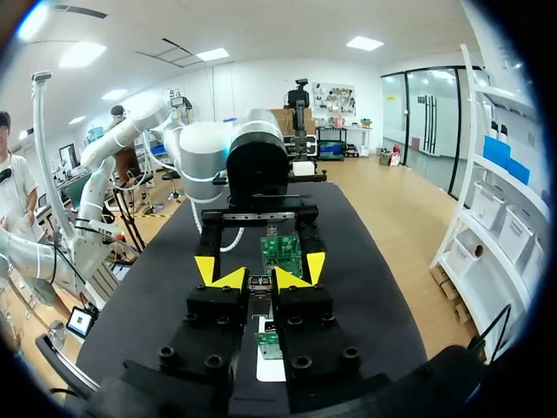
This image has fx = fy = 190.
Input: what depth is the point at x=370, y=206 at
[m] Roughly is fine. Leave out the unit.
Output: 1.97
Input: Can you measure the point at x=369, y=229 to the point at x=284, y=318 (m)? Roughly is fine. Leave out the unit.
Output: 1.85
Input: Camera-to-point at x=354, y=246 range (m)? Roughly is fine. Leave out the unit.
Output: 0.44
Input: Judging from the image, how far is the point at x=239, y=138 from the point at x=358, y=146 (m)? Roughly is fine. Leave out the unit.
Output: 4.49
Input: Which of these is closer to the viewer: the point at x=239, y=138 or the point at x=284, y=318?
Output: point at x=284, y=318
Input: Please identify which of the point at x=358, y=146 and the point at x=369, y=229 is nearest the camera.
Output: point at x=369, y=229
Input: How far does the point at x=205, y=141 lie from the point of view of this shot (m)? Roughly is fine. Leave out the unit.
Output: 0.29
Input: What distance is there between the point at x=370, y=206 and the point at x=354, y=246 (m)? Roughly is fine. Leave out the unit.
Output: 1.85
